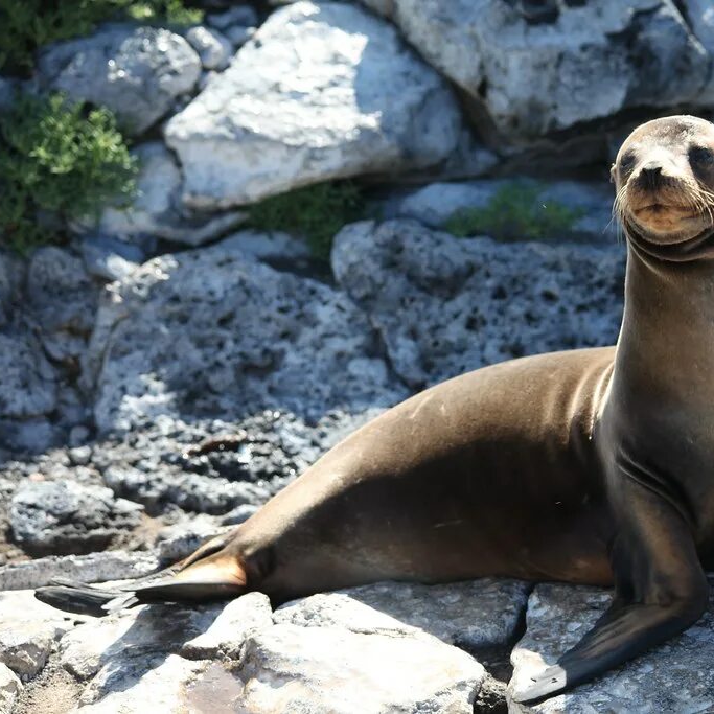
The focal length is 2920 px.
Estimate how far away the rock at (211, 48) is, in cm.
1660.9
